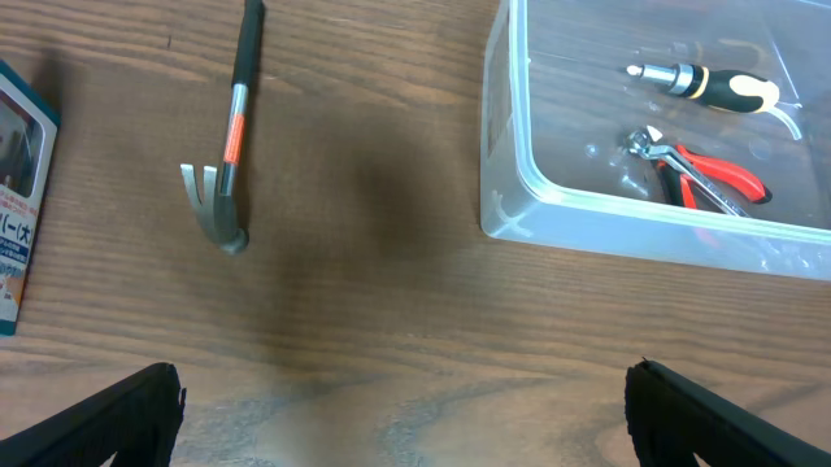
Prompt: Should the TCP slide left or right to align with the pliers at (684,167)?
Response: right

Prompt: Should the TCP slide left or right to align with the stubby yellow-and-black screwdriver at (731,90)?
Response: right

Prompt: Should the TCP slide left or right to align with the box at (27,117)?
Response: left

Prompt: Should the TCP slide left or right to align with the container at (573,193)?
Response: right

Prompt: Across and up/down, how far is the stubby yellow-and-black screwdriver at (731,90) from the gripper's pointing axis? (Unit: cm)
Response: right 24.8cm / up 2.9cm

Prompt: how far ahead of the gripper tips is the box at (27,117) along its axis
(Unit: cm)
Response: ~16.4cm

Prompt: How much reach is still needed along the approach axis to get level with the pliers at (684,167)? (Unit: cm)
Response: ~21.9cm

